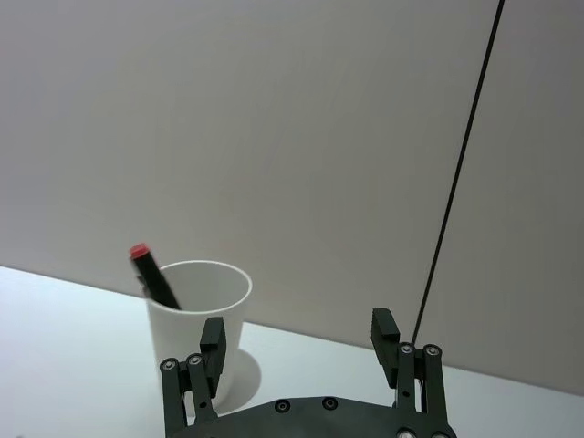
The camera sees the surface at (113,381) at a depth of 35.2cm.
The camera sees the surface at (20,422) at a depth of 30.6cm.
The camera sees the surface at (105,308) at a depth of 45.1cm.
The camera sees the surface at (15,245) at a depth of 50.9cm.
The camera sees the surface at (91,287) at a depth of 49.0cm.
